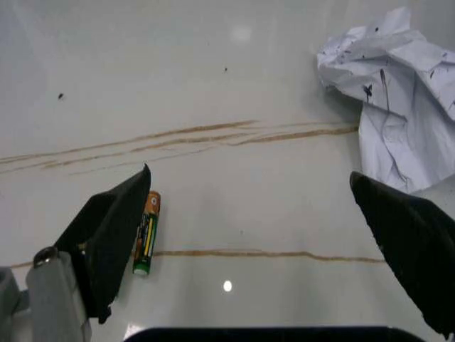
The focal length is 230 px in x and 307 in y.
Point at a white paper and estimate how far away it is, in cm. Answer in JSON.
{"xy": [381, 63], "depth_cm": 16.5}
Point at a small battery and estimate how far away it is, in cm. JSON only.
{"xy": [147, 227], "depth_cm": 14.5}
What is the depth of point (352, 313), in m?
0.124
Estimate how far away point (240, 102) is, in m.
0.217
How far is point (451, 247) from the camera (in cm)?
6.8
